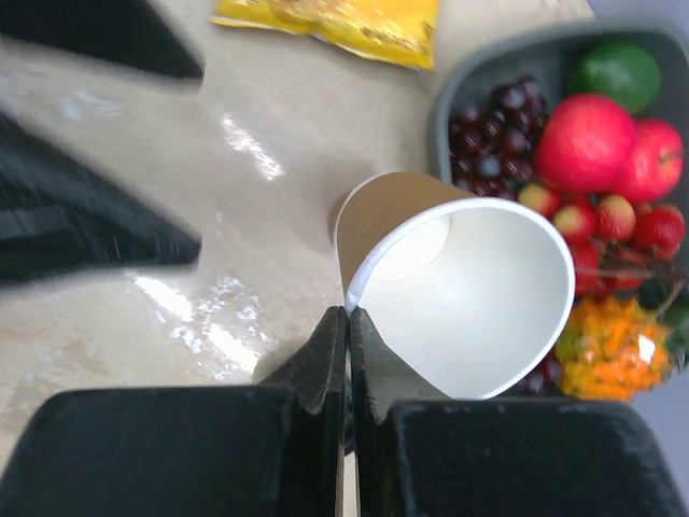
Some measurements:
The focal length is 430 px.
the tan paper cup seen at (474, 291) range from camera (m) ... 0.191
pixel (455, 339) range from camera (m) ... 0.185
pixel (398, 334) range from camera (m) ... 0.189
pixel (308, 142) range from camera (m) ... 0.356
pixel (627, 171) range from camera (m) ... 0.359
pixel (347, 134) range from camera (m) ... 0.362
